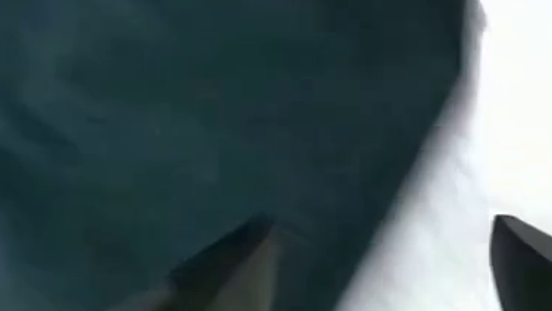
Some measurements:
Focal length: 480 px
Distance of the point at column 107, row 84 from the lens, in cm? Estimated at 25.6 cm.
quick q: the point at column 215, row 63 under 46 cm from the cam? Yep.
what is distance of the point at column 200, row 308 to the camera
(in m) It's roughly 0.065 m from the lens.
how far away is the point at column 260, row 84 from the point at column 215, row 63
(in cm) Close to 2.6 cm.
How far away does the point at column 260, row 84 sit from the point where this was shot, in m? It's roughly 0.217 m from the lens.
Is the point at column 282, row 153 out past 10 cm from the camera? Yep.
